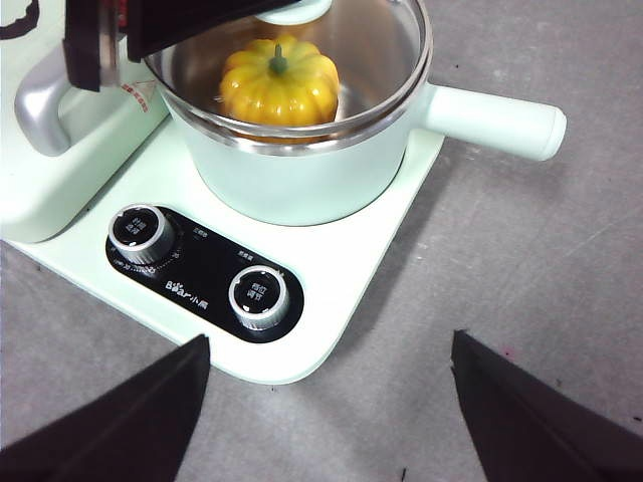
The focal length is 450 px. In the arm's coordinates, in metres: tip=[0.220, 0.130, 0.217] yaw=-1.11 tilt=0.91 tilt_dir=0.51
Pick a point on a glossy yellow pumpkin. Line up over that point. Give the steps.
Glossy yellow pumpkin: at (277, 82)
Going straight down, the gripper lands at: (343, 441)
Offset right in the picture ~ -0.037 m
Offset up in the picture ~ 0.188 m
Picture right, in the arm's axes = (cos(yaw), sin(yaw)) = (cos(-1.11), sin(-1.11)) = (0.445, -0.896)
Picture up, in the arm's axes = (-sin(yaw), cos(yaw)) = (0.896, 0.445)
Move = offset right * picture right + offset up * picture up = -0.037 * (0.445, -0.896) + 0.188 * (0.896, 0.445) = (0.152, 0.117) m
Goal = tip + move = (0.220, 0.130) + (0.152, 0.117) = (0.372, 0.247) m
Length of the move = sqrt(0.152**2 + 0.117**2) = 0.192 m
Lined up before the move (within 0.02 m)? 0.192 >= 0.02, so no
